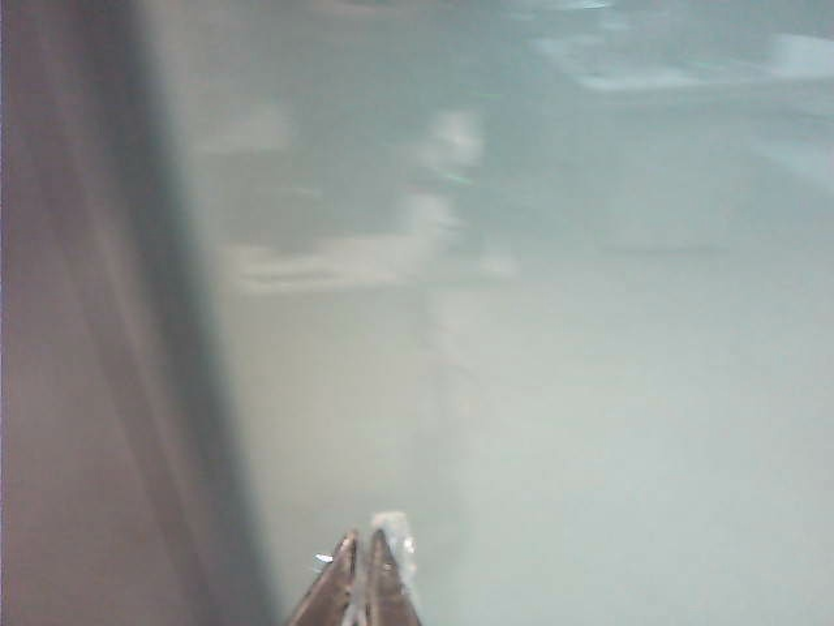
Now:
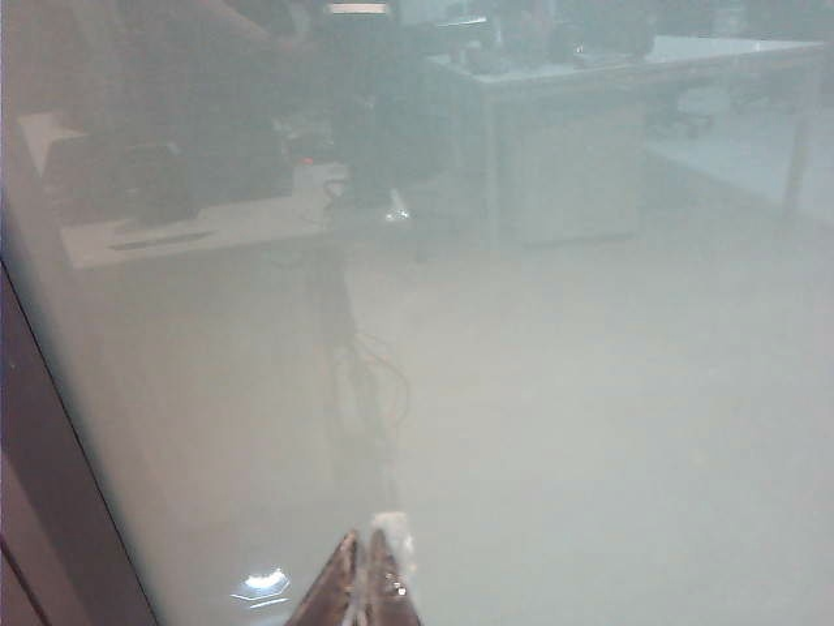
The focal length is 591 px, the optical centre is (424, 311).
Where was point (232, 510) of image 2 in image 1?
hidden
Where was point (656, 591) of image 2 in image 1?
out of view
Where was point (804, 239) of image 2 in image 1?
out of view
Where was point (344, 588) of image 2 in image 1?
on the gripper
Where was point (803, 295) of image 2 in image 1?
out of view
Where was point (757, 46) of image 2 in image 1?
out of view
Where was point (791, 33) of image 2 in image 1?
out of view
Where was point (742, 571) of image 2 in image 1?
out of view
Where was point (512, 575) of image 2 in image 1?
out of view
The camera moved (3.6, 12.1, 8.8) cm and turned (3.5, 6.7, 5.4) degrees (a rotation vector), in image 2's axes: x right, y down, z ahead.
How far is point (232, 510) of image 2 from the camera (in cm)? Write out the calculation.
In image 1: hidden, so can't triangulate
Estimated depth ≈ 44.5 cm
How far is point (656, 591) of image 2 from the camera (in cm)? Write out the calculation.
In image 1: out of view, so can't triangulate
Estimated depth ≈ 50.8 cm
